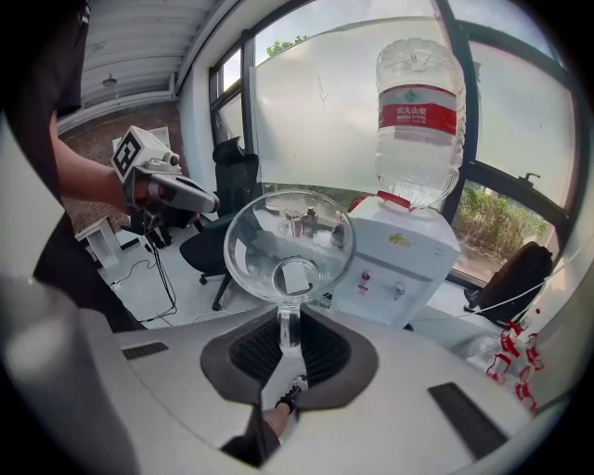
dispenser pixel: (395,269)
depth of pixel (304,142): 1.027 metres
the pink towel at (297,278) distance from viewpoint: Not in this picture
